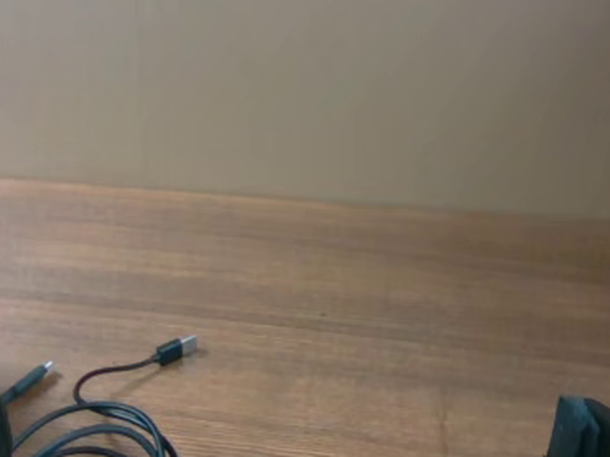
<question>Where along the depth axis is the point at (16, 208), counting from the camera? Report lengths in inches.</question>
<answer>22.8 inches</answer>
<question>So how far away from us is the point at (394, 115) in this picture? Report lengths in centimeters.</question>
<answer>58.8 centimeters</answer>
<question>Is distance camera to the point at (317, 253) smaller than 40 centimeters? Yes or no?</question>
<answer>No</answer>
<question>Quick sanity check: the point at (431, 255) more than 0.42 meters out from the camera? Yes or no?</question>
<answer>Yes</answer>
